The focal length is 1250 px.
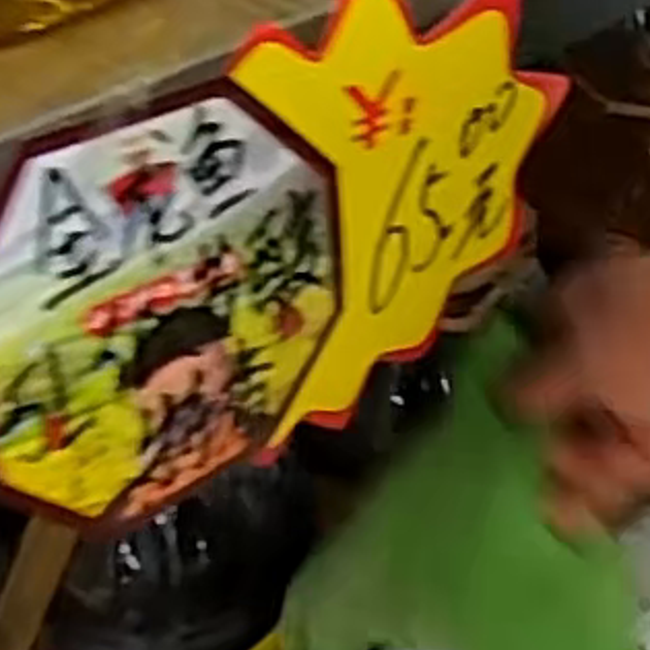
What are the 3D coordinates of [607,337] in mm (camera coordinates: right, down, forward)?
(88, 4, 388)

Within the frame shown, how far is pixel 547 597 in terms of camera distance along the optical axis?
1.371 feet

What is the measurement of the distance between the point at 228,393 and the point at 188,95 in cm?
7.0

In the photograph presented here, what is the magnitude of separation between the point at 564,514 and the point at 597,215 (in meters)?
0.32

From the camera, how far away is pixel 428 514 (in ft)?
1.44

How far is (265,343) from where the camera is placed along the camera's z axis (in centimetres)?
29.0

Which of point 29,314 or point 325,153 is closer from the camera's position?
point 29,314

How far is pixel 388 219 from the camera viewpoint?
12.03 inches

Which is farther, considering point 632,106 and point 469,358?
point 632,106

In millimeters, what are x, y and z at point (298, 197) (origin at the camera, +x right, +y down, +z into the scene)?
(-6, -29, 280)

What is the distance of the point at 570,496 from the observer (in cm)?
41.9

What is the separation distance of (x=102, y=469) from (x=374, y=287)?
8.5 centimetres

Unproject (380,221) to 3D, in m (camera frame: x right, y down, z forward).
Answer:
(0.014, -0.025, 0.303)

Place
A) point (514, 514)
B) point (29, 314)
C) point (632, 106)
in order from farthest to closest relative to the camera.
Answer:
point (632, 106)
point (514, 514)
point (29, 314)

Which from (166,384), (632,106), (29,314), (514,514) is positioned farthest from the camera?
(632,106)

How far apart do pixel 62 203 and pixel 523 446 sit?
0.739ft

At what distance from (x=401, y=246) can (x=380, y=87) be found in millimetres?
43

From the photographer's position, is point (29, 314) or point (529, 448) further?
point (529, 448)

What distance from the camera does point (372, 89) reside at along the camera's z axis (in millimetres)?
287

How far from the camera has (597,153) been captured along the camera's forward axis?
0.68m

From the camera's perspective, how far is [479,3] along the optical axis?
0.979ft

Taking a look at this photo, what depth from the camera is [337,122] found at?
283 mm

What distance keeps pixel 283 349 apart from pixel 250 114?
0.193 feet
